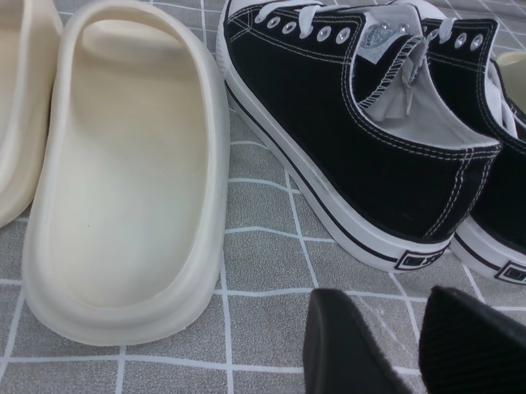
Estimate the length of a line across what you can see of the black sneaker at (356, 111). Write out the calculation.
Actual span ≈ 10.4 cm
Edge pixels: (285, 166), (422, 61)
Span in the image = √((422 − 285)² + (166 − 61)²) = 173 px
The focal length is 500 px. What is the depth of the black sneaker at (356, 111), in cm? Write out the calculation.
Distance from the camera = focal length × actual span / span in the image = 500 × 10.4 / 173 = 30.1 cm
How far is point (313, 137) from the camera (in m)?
0.30
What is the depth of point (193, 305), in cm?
23.9
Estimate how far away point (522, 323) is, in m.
0.28
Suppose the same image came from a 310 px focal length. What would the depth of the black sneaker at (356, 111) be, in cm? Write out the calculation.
Distance from the camera = focal length × actual span / span in the image = 310 × 10.4 / 173 = 18.6 cm
